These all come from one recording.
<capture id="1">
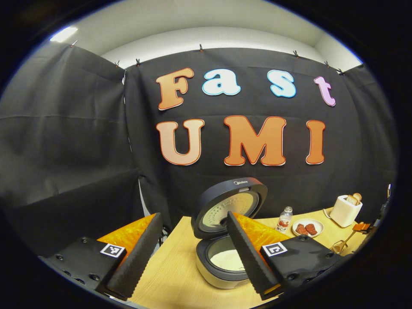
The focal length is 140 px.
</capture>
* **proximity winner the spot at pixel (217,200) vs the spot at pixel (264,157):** The spot at pixel (217,200).
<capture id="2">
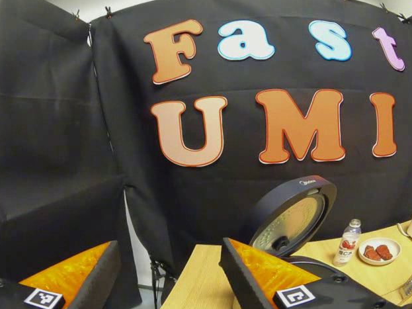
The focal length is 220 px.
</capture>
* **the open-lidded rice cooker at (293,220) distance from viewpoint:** 39 centimeters.
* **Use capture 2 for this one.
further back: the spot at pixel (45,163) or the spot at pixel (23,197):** The spot at pixel (45,163).
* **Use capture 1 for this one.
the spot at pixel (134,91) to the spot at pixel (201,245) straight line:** 115 centimeters.
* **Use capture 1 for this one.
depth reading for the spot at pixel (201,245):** 35 centimeters.
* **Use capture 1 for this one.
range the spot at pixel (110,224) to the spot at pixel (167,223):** 55 centimeters.
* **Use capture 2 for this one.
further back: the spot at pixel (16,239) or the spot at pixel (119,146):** The spot at pixel (119,146).
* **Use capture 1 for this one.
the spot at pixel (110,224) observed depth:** 56 centimeters.
